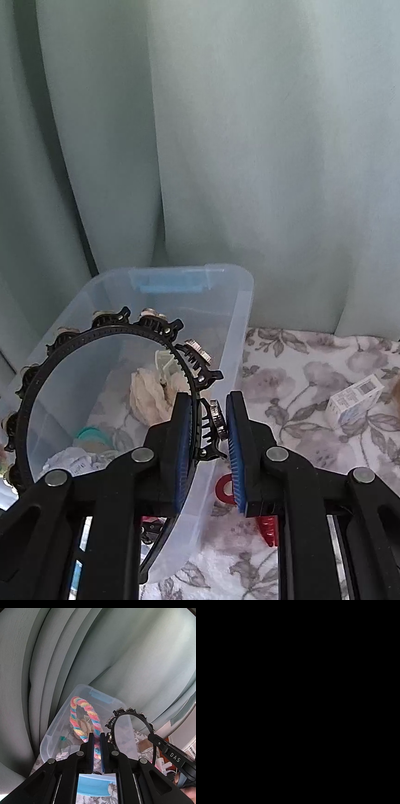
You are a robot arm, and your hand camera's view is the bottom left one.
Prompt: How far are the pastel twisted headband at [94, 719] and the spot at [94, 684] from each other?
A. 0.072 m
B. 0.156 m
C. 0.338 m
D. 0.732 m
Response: C. 0.338 m

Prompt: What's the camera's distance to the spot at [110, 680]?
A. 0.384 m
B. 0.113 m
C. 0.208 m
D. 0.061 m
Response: A. 0.384 m

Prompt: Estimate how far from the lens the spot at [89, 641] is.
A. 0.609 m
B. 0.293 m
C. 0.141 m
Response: B. 0.293 m

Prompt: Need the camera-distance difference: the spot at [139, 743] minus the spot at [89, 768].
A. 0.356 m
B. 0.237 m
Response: A. 0.356 m

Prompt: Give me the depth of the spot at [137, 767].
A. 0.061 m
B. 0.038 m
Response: A. 0.061 m

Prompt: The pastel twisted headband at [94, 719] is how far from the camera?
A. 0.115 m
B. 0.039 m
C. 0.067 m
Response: A. 0.115 m

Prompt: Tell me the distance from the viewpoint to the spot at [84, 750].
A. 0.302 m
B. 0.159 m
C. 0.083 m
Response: C. 0.083 m

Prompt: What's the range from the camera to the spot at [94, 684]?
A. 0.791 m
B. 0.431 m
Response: B. 0.431 m

